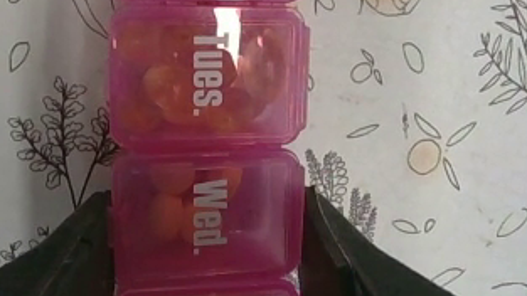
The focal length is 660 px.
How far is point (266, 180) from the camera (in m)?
0.13
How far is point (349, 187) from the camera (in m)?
0.16
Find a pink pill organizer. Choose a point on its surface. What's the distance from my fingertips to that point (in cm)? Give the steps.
Where the fingertips would meet: at (209, 208), depth ≈ 14.9 cm
Pink pill organizer: at (209, 216), depth ≈ 13.2 cm
Ahead = object depth - fingertip depth = 13.2 - 14.9 = -1.7 cm
Right of the fingertips ≈ 0.0 cm
Down from the fingertips ≈ -0.1 cm
Straight-line distance = √(ahead² + right² + down²) = √((-1.7)² + 0.0² + (-0.1)²) = 1.7 cm
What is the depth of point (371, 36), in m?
0.16
